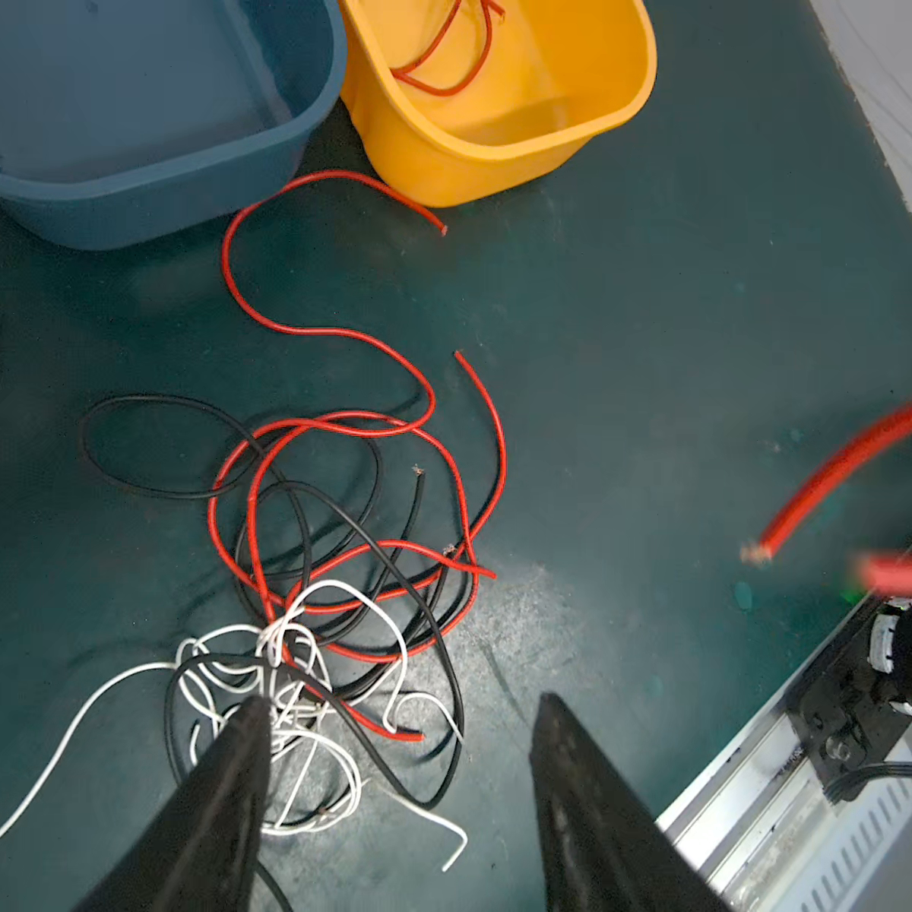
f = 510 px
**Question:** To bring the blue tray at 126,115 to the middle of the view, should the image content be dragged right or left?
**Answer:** right

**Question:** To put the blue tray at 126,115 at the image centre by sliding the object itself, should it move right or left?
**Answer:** right

